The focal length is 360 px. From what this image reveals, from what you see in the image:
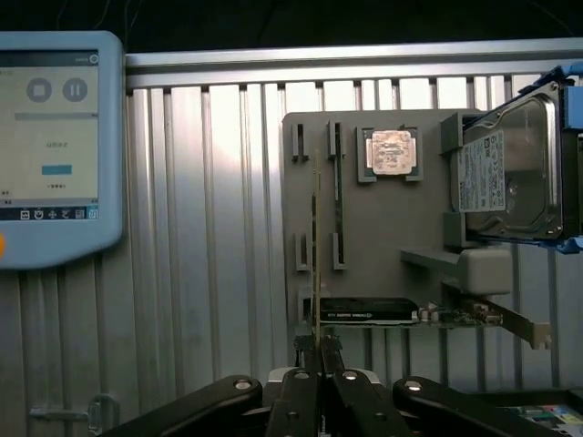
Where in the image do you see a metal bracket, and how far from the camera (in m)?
(526, 329), 0.259 m

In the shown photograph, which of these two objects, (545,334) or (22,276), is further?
(22,276)

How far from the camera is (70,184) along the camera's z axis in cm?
33.9

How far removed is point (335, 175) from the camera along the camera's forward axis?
1.166 feet

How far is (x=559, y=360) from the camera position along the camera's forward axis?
37.5cm

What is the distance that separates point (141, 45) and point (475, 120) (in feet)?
4.019

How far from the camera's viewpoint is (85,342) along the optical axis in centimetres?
37.2

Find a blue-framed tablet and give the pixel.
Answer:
[55, 145]

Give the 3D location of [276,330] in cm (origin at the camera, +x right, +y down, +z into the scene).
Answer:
(-1.5, 11.1, 37.3)

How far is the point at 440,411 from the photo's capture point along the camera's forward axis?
87 millimetres

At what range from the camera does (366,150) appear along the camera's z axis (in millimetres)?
355

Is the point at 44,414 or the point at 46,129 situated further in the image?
the point at 44,414

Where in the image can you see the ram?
[315,238]

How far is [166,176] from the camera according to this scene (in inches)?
14.74

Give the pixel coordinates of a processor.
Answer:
(392,150)

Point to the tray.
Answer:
[383, 238]

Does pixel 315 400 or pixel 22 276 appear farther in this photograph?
pixel 22 276

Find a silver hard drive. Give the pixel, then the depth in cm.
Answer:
(505, 178), 26.9 cm

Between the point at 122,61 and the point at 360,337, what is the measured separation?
370 millimetres

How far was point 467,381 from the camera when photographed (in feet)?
1.227

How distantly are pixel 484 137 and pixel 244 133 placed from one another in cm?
22.5

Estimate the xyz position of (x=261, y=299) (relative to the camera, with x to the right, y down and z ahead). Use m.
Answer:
(-0.030, 0.079, 0.372)

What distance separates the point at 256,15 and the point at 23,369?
1179mm
